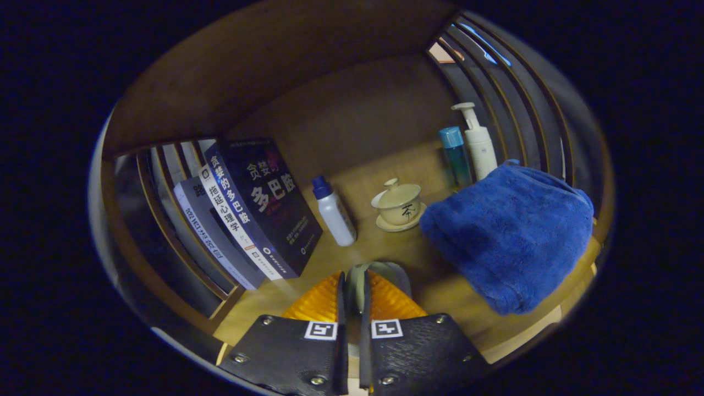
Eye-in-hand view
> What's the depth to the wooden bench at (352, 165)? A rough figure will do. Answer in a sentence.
Relative to the camera, the wooden bench at (352, 165) sits at a depth of 35 centimetres.
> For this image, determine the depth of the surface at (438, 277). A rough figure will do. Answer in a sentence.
From where the picture was taken, the surface at (438, 277) is about 17 centimetres away.
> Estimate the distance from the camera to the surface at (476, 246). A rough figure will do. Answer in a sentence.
Relative to the camera, the surface at (476, 246) sits at a depth of 12 centimetres.
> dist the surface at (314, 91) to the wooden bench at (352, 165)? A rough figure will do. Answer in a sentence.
The Euclidean distance from the surface at (314, 91) to the wooden bench at (352, 165) measures 20 centimetres.
